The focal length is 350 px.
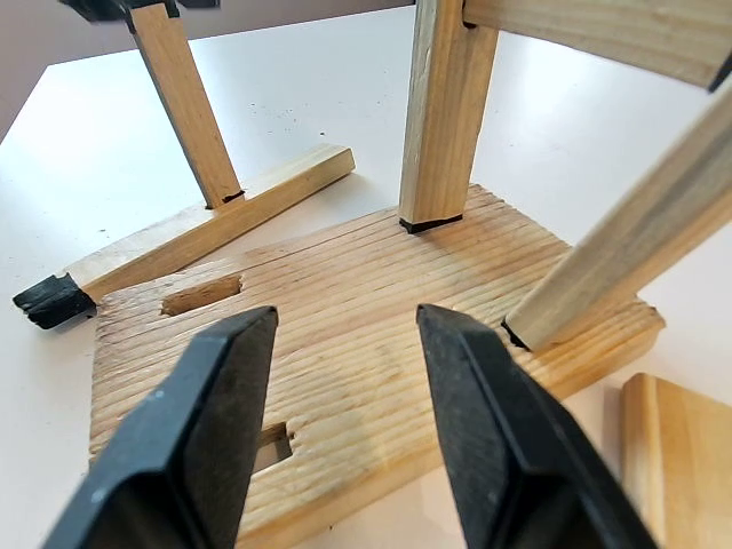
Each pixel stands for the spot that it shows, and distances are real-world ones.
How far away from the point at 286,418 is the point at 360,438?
0.090ft

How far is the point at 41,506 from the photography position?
0.132 m

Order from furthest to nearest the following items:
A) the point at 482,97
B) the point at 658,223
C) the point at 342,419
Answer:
the point at 482,97, the point at 342,419, the point at 658,223

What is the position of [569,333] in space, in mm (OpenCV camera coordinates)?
(78, 15, 130)

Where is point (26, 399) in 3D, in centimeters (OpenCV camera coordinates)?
(-15.9, 5.1, 16.4)

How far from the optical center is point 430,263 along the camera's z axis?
0.580ft

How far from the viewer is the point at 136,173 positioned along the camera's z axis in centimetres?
31.1

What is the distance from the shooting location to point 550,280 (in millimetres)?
121

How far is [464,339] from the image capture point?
73 millimetres

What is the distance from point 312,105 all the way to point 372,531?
40.5 centimetres

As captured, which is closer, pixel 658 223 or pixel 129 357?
pixel 658 223

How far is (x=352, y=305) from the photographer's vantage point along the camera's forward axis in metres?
0.160

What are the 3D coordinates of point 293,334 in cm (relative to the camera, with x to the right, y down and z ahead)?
(-2.9, 1.8, 15.0)

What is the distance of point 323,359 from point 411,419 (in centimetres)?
4.2

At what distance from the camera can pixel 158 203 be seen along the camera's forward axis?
277mm

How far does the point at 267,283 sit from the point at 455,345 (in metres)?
0.121

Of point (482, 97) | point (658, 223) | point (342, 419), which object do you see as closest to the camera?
point (658, 223)

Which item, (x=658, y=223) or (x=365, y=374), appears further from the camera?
(x=365, y=374)

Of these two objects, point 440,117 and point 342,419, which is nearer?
point 342,419

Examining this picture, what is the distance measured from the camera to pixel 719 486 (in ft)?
0.356

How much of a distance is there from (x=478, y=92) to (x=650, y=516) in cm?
17.6

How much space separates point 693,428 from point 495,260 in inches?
3.86

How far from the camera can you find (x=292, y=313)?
0.521 feet
